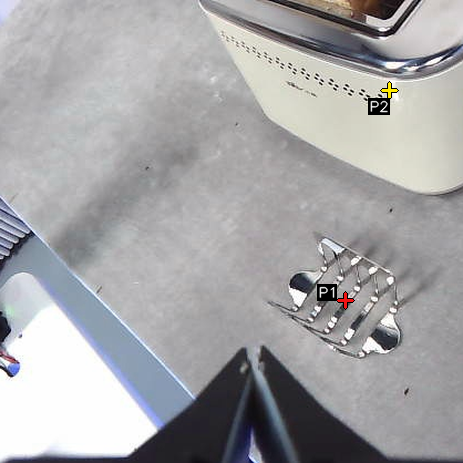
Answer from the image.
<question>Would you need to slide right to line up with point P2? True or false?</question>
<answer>true</answer>
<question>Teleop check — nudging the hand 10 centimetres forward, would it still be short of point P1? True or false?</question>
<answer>true</answer>
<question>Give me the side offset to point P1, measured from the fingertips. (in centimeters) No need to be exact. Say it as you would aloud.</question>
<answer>right eight centimetres</answer>
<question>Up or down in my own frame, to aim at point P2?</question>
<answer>up</answer>
